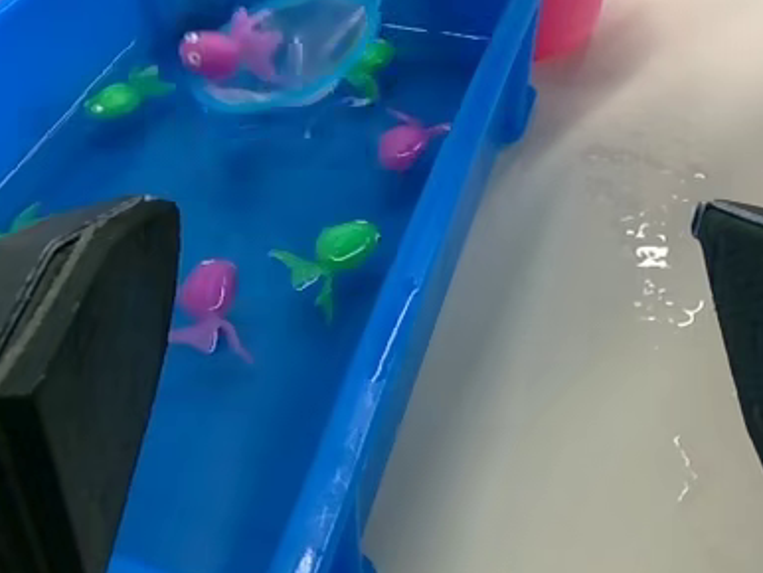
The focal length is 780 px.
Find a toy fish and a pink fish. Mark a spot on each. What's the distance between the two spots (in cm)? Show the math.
Toy fish: pixel (342, 245), depth ~ 26.0 cm
Pink fish: pixel (206, 295), depth ~ 25.2 cm
Offset in the image plane ~ 4.7 cm
Depth offset = 26.0 - 25.2 = 0.8 cm
Distance = sqrt(offset in the image plane**2 + depth offset**2) = sqrt(4.7**2 + 0.8**2) = 4.8 cm
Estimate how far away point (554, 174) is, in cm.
32.4
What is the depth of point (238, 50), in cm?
32.5
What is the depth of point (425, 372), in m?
0.25
